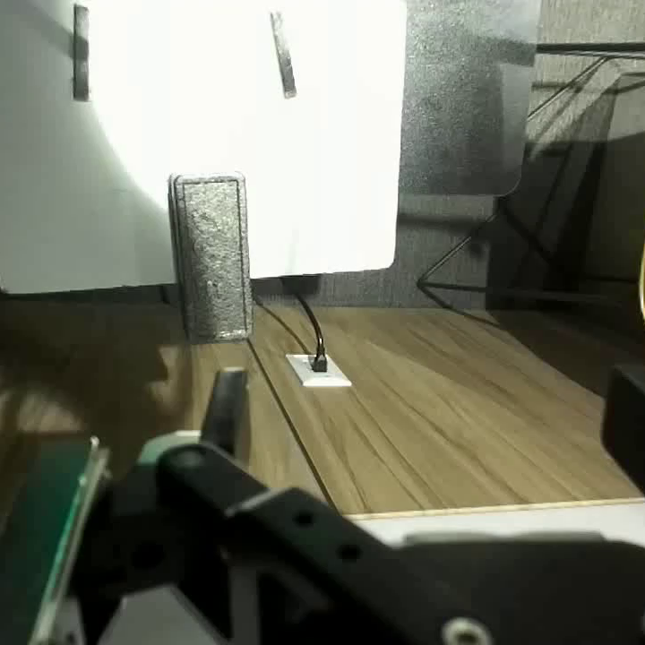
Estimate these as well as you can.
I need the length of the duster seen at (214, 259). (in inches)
about 4.8 in

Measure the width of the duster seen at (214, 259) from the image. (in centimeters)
about 5.2 cm

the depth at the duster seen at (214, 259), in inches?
about 18.5 in

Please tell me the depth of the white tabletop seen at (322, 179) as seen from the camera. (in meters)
about 0.490 m

